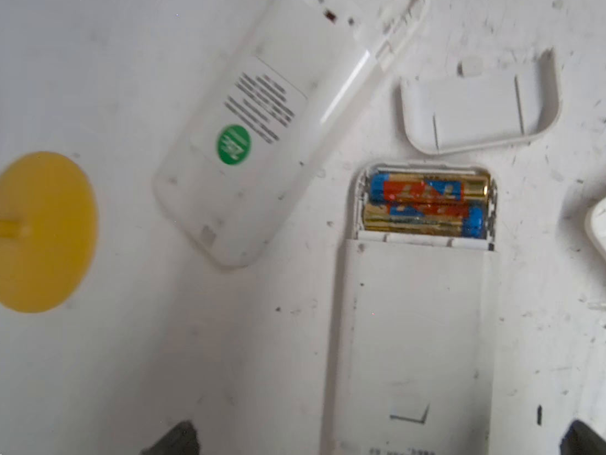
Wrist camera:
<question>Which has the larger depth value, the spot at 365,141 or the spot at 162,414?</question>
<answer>the spot at 162,414</answer>
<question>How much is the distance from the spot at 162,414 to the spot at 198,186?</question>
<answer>approx. 3.8 in</answer>
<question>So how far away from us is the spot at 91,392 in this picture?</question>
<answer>approx. 7.6 in</answer>
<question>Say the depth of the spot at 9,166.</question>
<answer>approx. 8.9 in</answer>
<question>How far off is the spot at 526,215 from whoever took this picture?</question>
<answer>approx. 4.8 in</answer>
